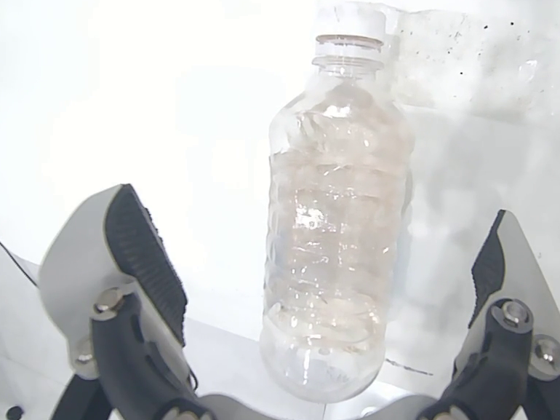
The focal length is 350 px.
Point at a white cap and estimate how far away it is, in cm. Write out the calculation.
Pixel: (347, 18)
Endpoints: (317, 17), (385, 23)
Size in pixels = √((385 − 317)² + (23 − 17)²) = 68 px
Actual size ≈ 2.8 cm
Depth = focal length × actual size / size in pixels = 350 × 2.8 / 68 = 14.4 cm
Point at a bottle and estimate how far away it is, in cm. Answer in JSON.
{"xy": [340, 141], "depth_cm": 13.3}
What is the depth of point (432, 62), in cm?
17.3
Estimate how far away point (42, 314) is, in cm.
120.3
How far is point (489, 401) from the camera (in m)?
0.066
